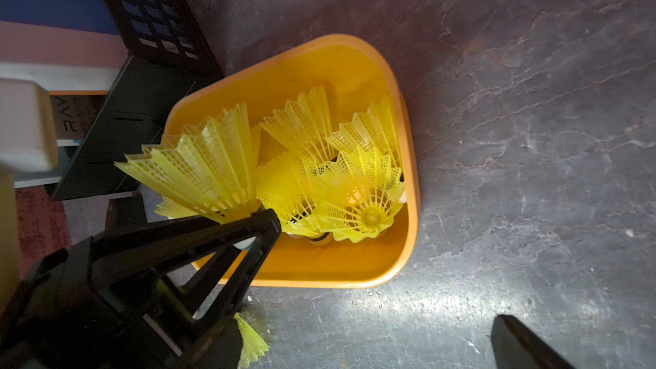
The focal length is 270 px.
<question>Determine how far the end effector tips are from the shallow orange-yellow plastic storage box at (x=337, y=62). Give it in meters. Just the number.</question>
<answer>0.169</answer>
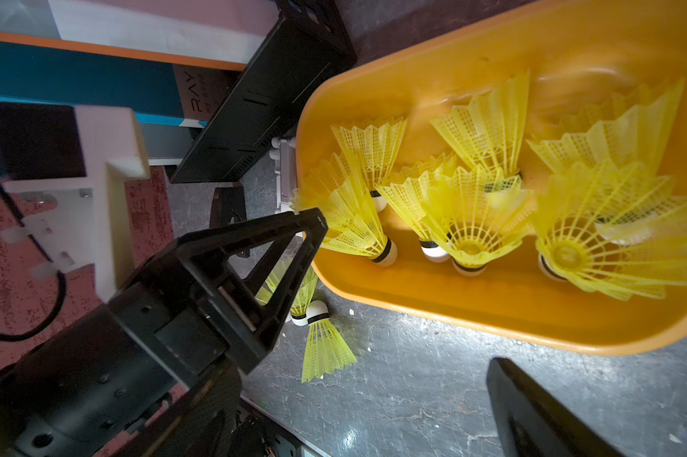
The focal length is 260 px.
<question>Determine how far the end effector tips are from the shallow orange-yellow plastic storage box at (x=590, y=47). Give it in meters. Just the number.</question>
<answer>0.197</answer>
